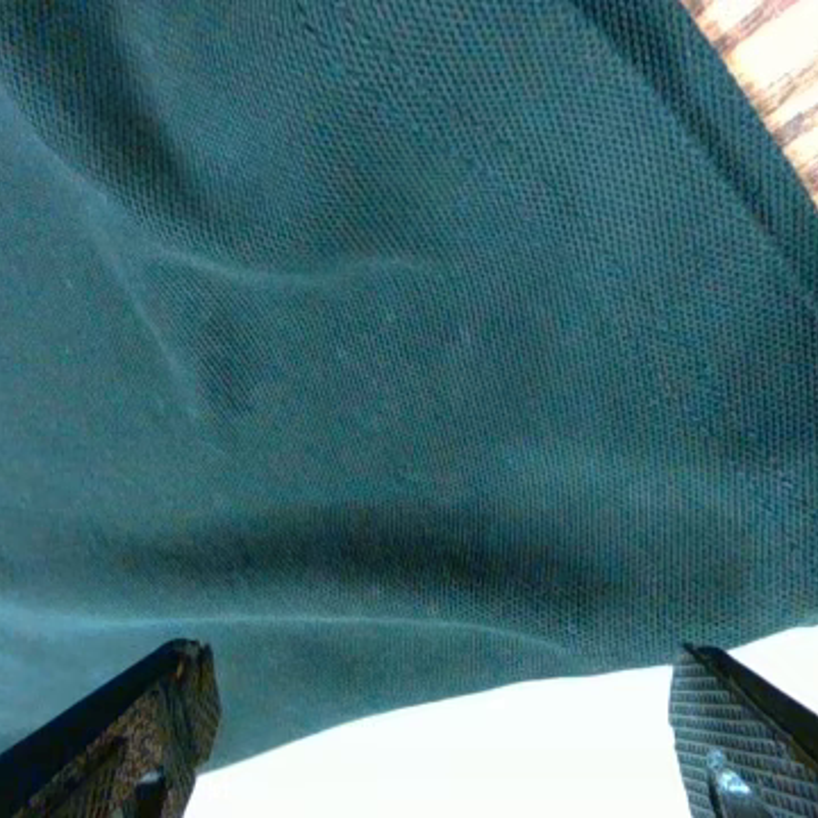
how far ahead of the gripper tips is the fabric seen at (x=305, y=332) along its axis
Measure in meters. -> Around 0.045 meters
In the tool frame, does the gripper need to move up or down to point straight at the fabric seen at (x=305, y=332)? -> Up
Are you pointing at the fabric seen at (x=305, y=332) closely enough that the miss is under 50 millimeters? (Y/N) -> Y
